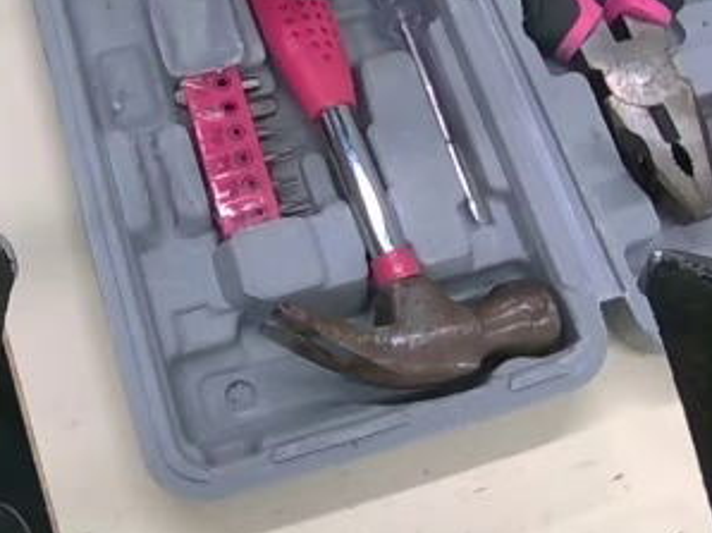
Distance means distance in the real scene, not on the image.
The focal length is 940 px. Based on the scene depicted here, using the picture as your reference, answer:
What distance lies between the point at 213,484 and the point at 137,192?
76mm

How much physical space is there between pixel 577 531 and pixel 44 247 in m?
0.158

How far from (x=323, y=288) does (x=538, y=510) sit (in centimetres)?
8.0

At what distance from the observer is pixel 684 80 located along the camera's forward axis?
0.269 metres

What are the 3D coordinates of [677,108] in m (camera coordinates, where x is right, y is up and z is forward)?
(0.089, 0.044, 0.266)

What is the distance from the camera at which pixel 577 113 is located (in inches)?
10.29

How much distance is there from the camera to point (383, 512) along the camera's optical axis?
0.242 metres

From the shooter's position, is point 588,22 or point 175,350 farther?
point 588,22

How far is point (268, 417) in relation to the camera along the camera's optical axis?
237mm

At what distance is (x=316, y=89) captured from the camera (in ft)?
0.826

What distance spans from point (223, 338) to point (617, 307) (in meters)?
0.110

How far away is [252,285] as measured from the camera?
0.232 m

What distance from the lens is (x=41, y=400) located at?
0.774 ft

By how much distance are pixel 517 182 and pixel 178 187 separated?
0.089 metres

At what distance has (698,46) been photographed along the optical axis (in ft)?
0.915

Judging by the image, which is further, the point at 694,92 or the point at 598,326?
the point at 694,92

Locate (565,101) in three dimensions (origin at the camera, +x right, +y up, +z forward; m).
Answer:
(0.057, 0.046, 0.262)

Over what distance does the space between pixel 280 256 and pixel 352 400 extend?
1.60 inches

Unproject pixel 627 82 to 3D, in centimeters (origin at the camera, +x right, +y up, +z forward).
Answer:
(7.6, 5.2, 26.6)

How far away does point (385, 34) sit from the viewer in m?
0.271
